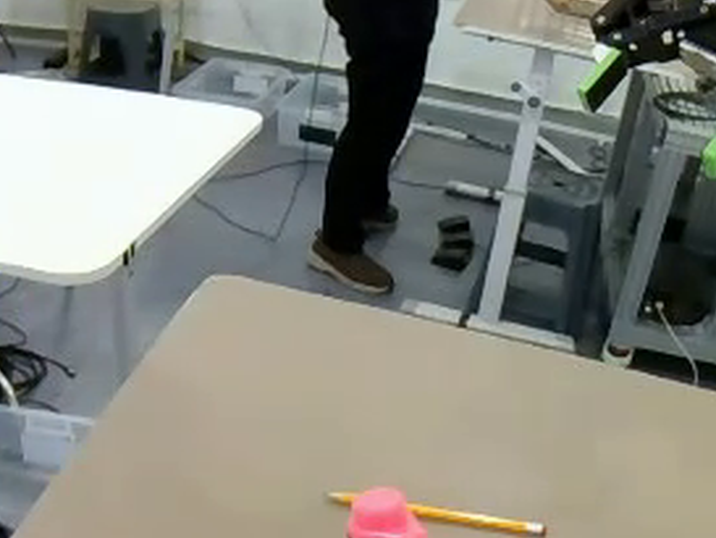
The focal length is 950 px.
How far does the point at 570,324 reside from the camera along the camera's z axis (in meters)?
2.782

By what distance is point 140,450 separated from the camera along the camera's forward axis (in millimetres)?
775

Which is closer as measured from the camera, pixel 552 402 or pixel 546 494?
pixel 546 494

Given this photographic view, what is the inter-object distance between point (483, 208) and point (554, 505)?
2.916m

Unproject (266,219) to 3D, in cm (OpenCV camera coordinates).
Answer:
(-32.4, -18.0, 336.4)

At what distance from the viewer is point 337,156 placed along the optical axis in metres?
2.846

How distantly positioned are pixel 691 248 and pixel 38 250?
2344mm

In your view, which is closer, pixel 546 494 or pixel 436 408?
pixel 546 494

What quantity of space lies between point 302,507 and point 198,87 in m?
3.768

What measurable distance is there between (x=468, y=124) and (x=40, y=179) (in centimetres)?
348.4

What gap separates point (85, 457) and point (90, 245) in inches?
14.82

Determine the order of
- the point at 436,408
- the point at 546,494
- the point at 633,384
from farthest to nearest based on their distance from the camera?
the point at 633,384 > the point at 436,408 > the point at 546,494

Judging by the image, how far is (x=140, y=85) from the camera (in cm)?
422.2

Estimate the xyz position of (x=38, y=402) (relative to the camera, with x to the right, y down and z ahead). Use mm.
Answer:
(-815, 323, 2310)

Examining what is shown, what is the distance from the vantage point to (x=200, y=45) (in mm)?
4770

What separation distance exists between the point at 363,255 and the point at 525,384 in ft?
7.023

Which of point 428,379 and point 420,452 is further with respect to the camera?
point 428,379

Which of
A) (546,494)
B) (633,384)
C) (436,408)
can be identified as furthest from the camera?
(633,384)

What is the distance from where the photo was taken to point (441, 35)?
179.85 inches

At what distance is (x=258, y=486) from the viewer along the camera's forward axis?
0.756m

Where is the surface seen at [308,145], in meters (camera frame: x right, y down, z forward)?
(-0.210, -0.523, 3.994)

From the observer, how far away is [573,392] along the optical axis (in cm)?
93.2

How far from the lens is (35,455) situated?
1999 millimetres
